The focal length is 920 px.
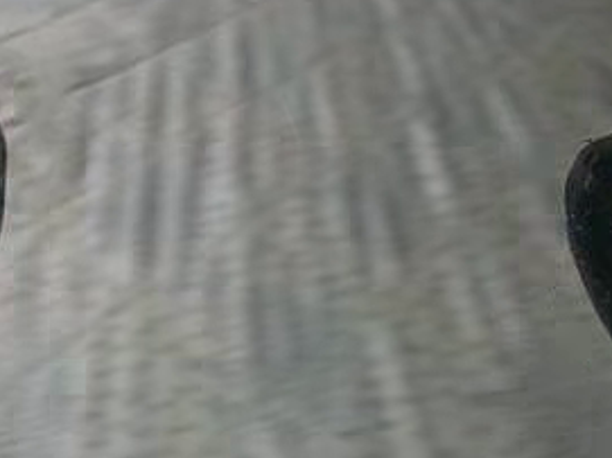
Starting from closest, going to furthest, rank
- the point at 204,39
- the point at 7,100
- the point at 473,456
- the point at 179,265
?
the point at 473,456 < the point at 179,265 < the point at 7,100 < the point at 204,39

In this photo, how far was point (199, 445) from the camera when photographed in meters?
0.467

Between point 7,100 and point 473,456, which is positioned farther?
point 7,100

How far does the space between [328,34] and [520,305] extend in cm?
30.3

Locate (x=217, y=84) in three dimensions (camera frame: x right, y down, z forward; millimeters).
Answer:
(-67, -109, 688)

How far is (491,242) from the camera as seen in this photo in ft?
1.951

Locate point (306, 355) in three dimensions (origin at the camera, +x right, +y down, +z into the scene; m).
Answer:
(-0.001, 0.068, 0.514)

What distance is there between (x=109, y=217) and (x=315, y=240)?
0.129 m

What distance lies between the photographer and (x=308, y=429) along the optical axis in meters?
0.481

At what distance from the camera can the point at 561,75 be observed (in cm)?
74.5

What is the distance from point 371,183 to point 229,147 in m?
0.101

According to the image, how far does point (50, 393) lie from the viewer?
47.8cm

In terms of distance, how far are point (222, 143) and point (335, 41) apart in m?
0.167

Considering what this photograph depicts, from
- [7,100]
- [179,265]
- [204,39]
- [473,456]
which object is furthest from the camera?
[204,39]

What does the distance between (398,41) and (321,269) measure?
0.896ft

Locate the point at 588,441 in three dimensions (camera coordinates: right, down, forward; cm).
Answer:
(14.3, 10.7, 49.8)

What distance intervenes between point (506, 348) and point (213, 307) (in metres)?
0.165

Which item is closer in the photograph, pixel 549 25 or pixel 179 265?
pixel 179 265

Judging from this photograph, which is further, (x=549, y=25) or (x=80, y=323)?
(x=549, y=25)

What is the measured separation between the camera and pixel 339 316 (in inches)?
21.14

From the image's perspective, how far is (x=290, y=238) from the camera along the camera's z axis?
57.8cm

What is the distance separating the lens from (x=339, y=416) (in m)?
0.490

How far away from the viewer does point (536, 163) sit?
66.0 cm
